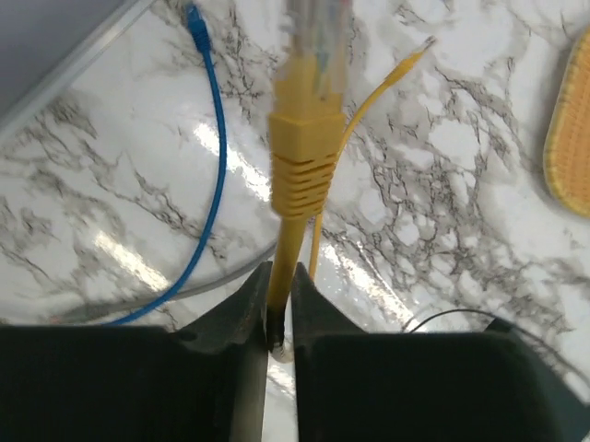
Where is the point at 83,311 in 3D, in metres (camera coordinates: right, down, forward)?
(-0.177, 0.072, 0.296)

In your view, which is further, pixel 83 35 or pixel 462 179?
pixel 462 179

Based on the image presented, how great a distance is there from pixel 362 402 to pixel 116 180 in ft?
1.002

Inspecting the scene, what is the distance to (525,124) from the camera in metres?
0.353

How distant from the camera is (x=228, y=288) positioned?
316mm

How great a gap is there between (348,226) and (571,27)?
298mm

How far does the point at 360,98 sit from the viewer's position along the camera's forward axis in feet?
1.054

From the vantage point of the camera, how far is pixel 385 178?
332 millimetres

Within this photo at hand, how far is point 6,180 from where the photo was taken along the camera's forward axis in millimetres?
278

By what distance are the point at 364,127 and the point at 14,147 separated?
0.285 m

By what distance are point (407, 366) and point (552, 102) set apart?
1.400 ft

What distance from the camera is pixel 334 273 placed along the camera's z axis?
1.089 feet

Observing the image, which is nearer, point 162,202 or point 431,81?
point 162,202

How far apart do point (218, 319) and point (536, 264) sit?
0.391 m

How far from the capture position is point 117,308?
30.1 cm

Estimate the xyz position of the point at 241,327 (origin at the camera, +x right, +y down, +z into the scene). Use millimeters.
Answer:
(-13, 23, 81)

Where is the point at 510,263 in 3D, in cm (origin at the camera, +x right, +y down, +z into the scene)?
(21.7, 3.9, 36.5)

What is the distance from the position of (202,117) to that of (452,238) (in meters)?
0.256

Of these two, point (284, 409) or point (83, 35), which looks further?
point (284, 409)

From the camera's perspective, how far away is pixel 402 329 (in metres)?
0.350

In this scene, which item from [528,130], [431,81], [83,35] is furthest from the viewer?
[528,130]

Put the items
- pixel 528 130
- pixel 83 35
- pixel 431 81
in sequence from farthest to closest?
pixel 528 130 → pixel 431 81 → pixel 83 35

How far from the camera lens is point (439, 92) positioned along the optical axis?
334mm
